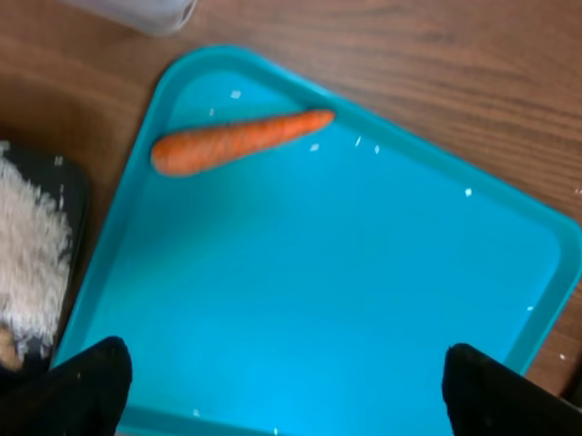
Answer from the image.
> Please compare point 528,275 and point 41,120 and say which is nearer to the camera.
Point 41,120.
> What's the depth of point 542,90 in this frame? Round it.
33 centimeters.
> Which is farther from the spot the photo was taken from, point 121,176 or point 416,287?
Point 416,287.
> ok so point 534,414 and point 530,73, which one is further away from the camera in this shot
Point 530,73.
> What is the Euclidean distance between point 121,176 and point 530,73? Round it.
33 centimeters.
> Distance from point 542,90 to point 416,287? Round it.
20 centimeters.
